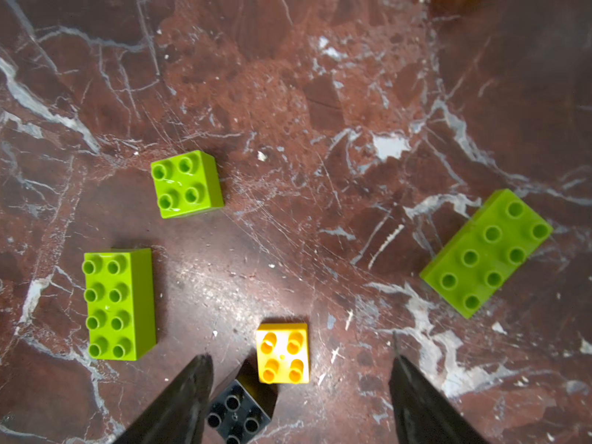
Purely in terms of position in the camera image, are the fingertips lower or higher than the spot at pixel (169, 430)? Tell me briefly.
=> The fingertips are higher in the camera image.
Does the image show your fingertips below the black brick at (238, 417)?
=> No.
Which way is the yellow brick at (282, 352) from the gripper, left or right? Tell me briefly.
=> Left.
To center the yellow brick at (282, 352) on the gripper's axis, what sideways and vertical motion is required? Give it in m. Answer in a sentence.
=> In the gripper's frame, pointing the fingers straight at the yellow brick at (282, 352) calls for a shift of 0.011 metres left and 0.048 metres down.
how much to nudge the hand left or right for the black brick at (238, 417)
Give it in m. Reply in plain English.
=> 0.037 metres left to line up with the black brick at (238, 417).
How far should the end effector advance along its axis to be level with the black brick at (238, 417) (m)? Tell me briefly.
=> Roughly 0.022 metres.
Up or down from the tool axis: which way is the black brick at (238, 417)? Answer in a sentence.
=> In gripper coordinates, pointing straight at the black brick at (238, 417) requires the gripper to move down.
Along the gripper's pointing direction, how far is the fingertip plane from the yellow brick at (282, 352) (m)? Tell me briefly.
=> About 0.041 metres.
